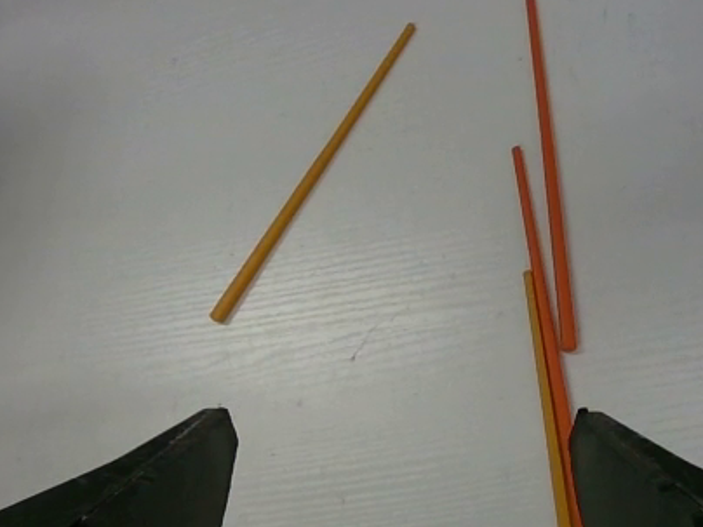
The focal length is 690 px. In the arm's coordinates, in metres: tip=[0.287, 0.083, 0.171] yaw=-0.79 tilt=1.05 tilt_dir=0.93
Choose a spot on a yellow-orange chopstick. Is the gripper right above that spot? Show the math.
Yellow-orange chopstick: at (251, 266)
Spot straight below the gripper: (500, 439)
Error right in the image ~ -0.126 m
Error up in the image ~ 0.091 m
Image right, in the arm's axes = (cos(yaw), sin(yaw)) = (cos(-0.79), sin(-0.79)) = (0.704, -0.710)
Image up, in the arm's axes = (-sin(yaw), cos(yaw)) = (0.710, 0.704)
Move = error right * image right + error up * image up = -0.126 * (0.704, -0.710) + 0.091 * (0.710, 0.704) = (-0.024, 0.154) m
New position = tip + move = (0.287, 0.083) + (-0.024, 0.154) = (0.263, 0.237) m
Distance to move = sqrt((-0.024)**2 + 0.154**2) = 0.156 m
Lined up (within 0.02 m)? 0.156 >= 0.02, so no
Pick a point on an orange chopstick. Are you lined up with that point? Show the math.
Orange chopstick: at (568, 324)
Spot straight below the gripper: (500, 439)
Error right in the image ~ 0.033 m
Error up in the image ~ 0.052 m
Image right, in the arm's axes = (cos(yaw), sin(yaw)) = (cos(-0.79), sin(-0.79)) = (0.704, -0.710)
Image up, in the arm's axes = (-sin(yaw), cos(yaw)) = (0.710, 0.704)
Move = error right * image right + error up * image up = 0.033 * (0.704, -0.710) + 0.052 * (0.710, 0.704) = (0.060, 0.013) m
New position = tip + move = (0.287, 0.083) + (0.060, 0.013) = (0.347, 0.096) m
Distance to move = sqrt(0.060**2 + 0.013**2) = 0.061 m
Lined up (within 0.02 m)? 0.061 >= 0.02, so no
